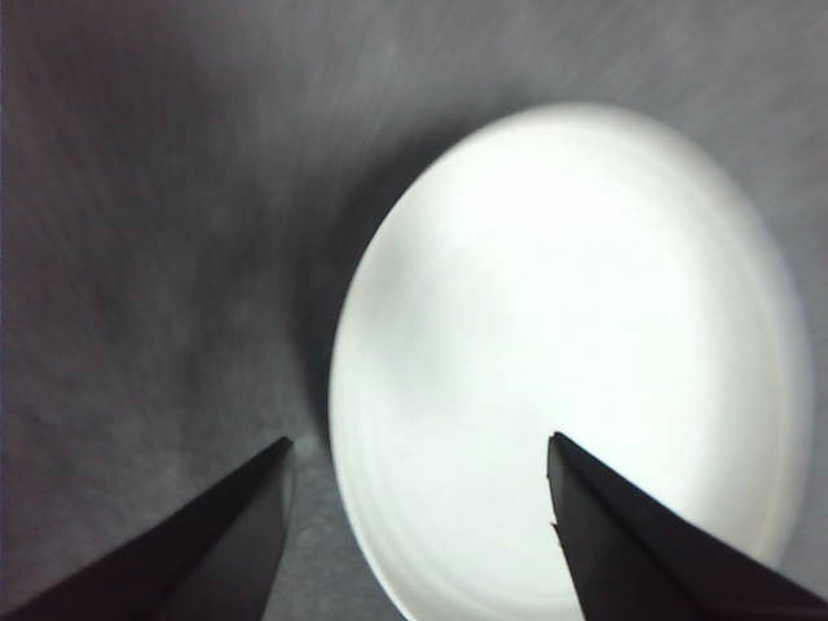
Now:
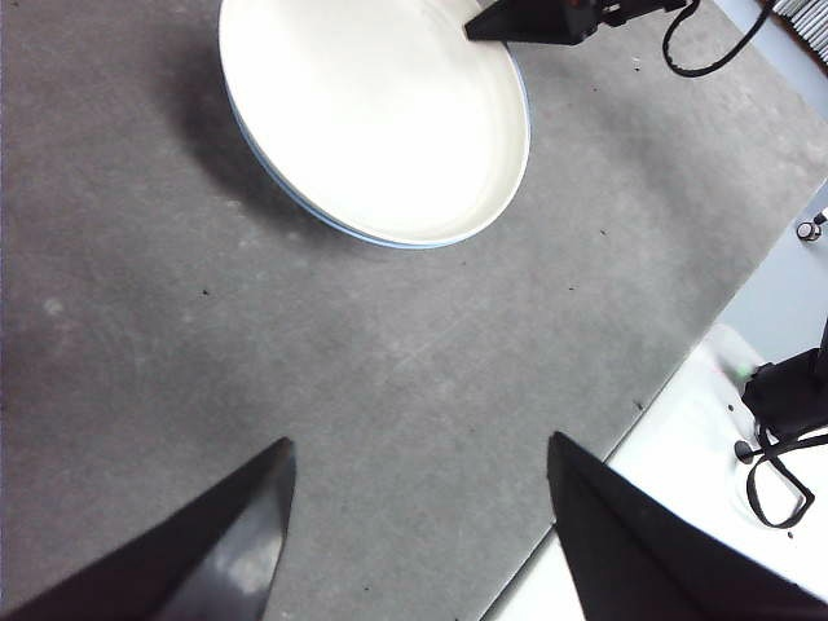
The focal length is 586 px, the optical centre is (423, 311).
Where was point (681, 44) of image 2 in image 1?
out of view
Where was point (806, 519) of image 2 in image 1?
out of view
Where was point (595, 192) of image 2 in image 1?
out of view
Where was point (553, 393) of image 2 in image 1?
out of view
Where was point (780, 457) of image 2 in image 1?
out of view
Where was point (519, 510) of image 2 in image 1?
out of view
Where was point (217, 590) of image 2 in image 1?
on the gripper
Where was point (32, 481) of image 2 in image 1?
out of view
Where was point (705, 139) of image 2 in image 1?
out of view
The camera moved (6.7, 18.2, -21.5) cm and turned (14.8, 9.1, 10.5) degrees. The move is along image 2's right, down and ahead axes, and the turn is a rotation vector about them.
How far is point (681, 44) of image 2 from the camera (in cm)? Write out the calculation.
In image 1: out of view, so can't triangulate
Estimated depth ≈ 74.7 cm
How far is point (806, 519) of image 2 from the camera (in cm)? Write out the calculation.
In image 1: out of view, so can't triangulate
Estimated depth ≈ 48.5 cm
